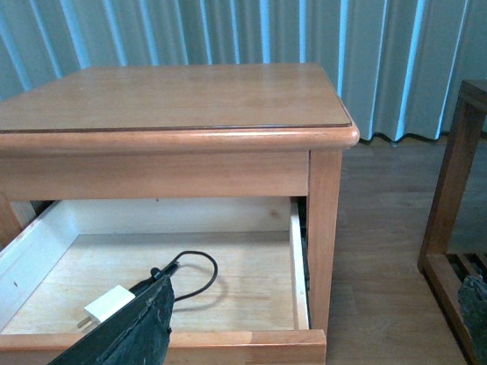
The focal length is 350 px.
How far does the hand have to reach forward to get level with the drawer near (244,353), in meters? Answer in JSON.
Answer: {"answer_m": 0.095}
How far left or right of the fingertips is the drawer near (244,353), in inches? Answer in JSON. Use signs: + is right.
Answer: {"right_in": -1.4}
